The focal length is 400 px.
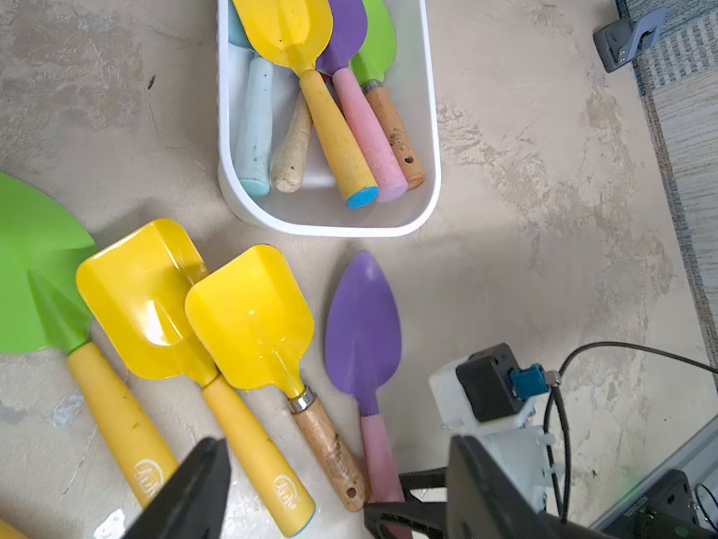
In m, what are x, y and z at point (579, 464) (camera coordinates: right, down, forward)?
(0.225, 0.184, 0.446)

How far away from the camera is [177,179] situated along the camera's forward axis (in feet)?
0.870

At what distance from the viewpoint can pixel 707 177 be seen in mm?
614

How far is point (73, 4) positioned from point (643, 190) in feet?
2.219

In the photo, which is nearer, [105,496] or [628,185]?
[105,496]

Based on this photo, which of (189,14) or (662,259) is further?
(662,259)

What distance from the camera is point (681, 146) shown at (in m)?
0.630

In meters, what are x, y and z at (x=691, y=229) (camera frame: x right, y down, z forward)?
(0.511, -0.062, 0.644)

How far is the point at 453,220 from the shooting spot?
0.392 m

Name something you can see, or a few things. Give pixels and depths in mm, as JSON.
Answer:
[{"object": "storage box", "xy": [430, 127], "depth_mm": 301}, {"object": "green shovel", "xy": [6, 257], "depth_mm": 207}, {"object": "purple shovel", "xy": [364, 332], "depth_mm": 328}]

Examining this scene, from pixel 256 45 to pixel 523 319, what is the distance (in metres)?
0.347

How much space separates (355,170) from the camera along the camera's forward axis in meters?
0.268

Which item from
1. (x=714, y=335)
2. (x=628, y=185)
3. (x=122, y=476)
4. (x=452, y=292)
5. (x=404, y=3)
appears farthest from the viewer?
(x=714, y=335)

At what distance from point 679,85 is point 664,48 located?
0.197 ft

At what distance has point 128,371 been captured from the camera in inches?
9.80

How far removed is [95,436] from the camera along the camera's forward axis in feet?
0.780

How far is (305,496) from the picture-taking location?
267mm

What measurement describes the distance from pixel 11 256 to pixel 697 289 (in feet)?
2.680
